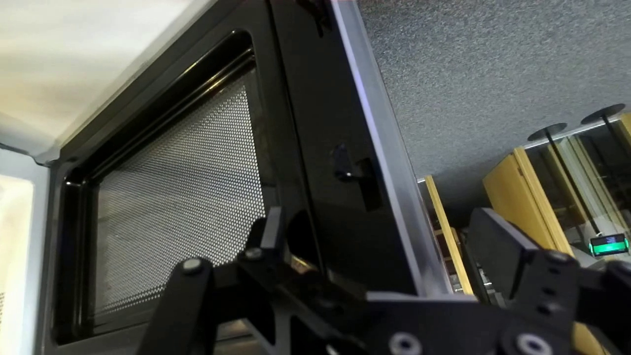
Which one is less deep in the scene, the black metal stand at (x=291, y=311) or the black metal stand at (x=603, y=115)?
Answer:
the black metal stand at (x=291, y=311)
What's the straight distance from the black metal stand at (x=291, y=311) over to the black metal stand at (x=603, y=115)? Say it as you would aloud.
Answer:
one hundred seventy-one inches
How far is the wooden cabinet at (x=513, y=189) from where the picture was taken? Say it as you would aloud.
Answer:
one hundred fifty-seven inches
